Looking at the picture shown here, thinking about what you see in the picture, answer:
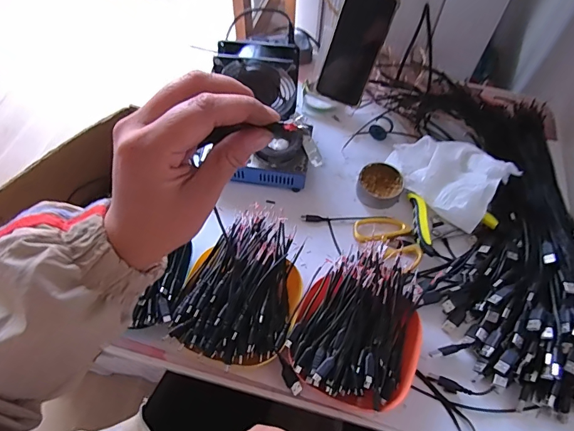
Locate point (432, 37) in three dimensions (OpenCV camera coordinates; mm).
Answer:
(243, -295, 685)

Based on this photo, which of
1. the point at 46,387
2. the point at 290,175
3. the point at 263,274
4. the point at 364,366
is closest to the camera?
the point at 46,387

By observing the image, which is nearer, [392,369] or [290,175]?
[392,369]

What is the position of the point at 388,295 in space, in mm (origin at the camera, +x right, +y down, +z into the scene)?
(115, 91, 462)

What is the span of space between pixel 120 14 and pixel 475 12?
143.7cm

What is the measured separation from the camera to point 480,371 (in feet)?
1.482

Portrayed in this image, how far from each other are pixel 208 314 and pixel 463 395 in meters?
0.293

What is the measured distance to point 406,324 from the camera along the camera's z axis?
1.501 feet

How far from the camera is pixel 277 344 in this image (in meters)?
0.441

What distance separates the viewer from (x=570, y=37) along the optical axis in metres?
0.715

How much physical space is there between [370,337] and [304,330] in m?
0.071

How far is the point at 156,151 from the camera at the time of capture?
0.214 metres

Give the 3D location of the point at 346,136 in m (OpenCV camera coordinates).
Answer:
(0.092, -0.121, 0.635)

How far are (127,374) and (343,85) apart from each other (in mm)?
847

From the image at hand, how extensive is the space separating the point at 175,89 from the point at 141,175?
0.163 ft

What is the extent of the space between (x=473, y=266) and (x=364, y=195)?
16.9cm

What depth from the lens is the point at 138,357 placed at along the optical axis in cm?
45.7

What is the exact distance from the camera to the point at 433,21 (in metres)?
0.662

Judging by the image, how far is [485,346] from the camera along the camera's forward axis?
0.462m

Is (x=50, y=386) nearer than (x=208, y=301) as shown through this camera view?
Yes

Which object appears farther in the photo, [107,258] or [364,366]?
[364,366]

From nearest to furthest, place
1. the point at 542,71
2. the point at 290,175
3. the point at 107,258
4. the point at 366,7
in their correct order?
the point at 107,258
the point at 290,175
the point at 542,71
the point at 366,7

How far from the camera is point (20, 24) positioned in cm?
161.8
